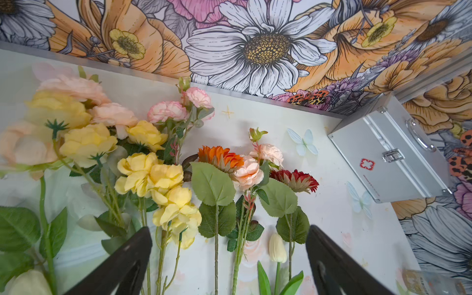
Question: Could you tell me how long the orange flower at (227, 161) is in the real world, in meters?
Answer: 0.081 m

